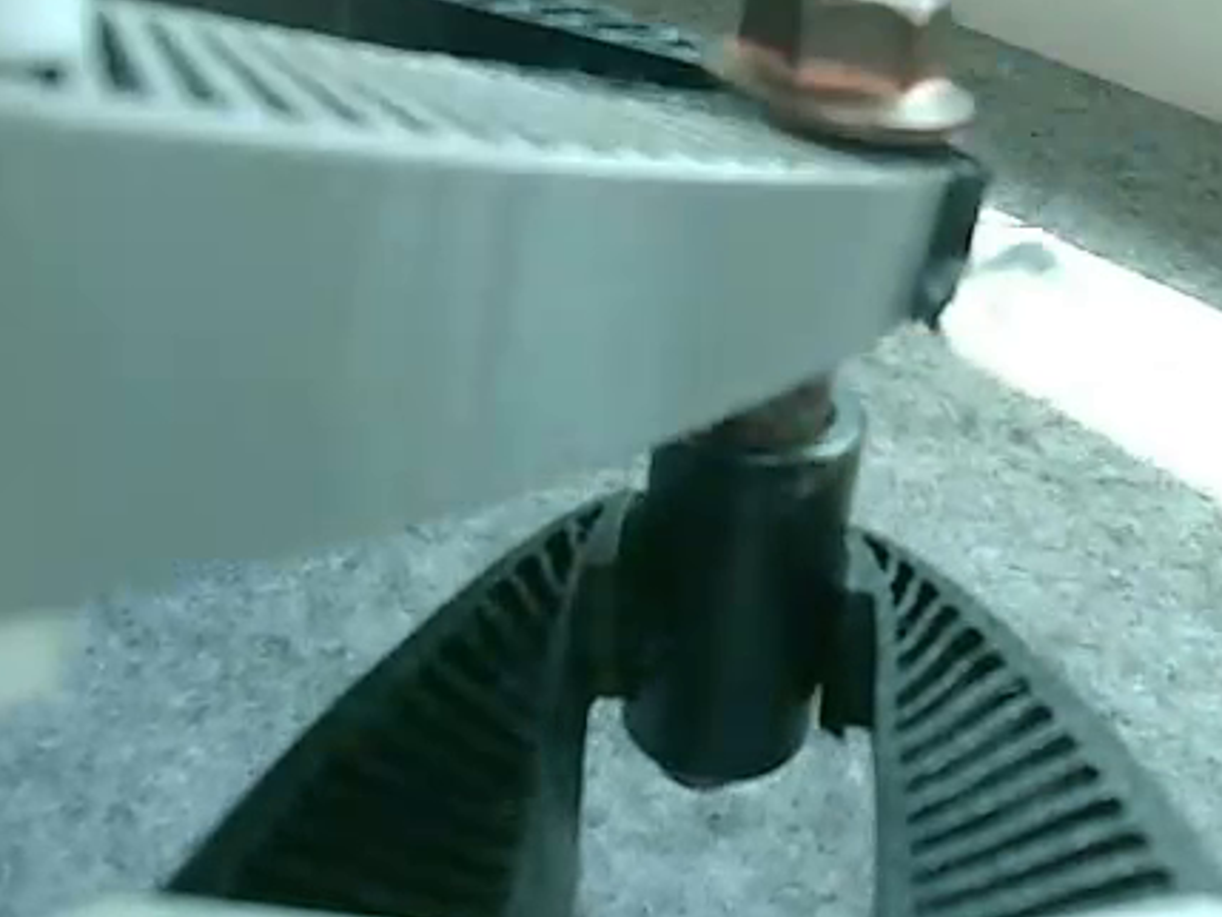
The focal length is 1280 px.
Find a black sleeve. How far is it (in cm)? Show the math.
Pixel: (727, 596)
Edges: (618, 567), (841, 595)
Size in the image = √((841 − 618)² + (595 − 567)²) = 225 px
True size ≈ 2.0 cm
Depth = focal length × true size / size in the image = 1280 × 2.0 / 225 = 11.4 cm
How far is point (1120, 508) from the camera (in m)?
0.311
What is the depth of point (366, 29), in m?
0.094
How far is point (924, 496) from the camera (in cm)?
30.8
